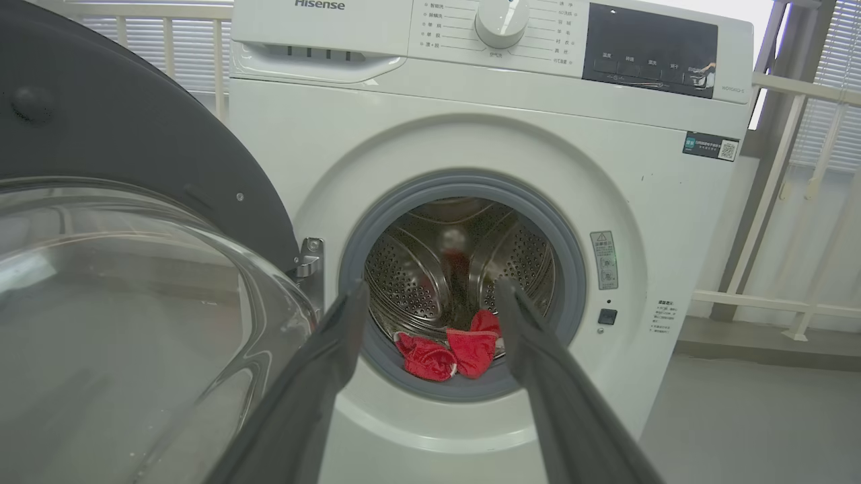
Prompt: Give me the longest visible dimension of the red garment near (x=428, y=358). Use centimetres.
Response: 9.4

Prompt: Is the breadth of the red garment near (x=428, y=358) smaller than 2 cm? True or false?
Response: false

Prompt: Which one's nearer, the red garment near (x=428, y=358) or the white railing near (x=784, y=85)?
Response: red garment

